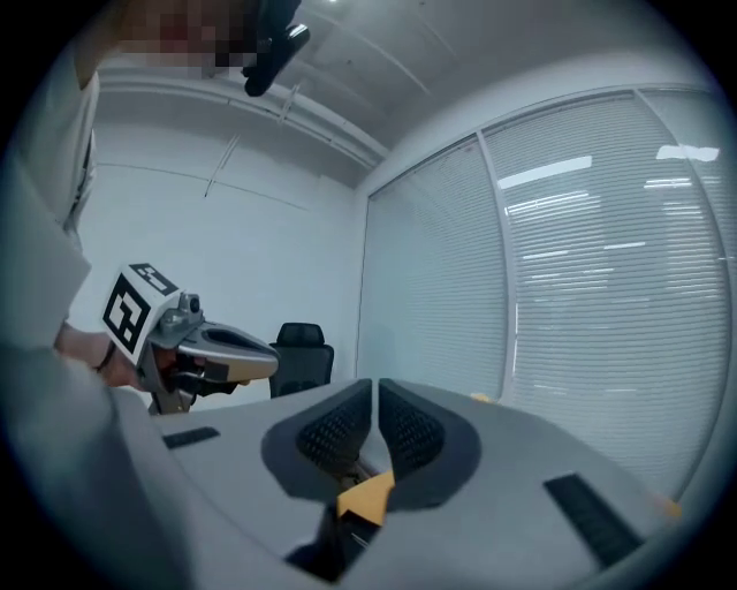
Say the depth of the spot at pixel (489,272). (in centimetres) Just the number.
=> 74.0
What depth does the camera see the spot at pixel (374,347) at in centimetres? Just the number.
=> 127.0
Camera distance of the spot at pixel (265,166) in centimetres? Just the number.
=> 122.2
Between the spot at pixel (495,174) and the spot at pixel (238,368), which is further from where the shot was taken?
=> spot at pixel (495,174)
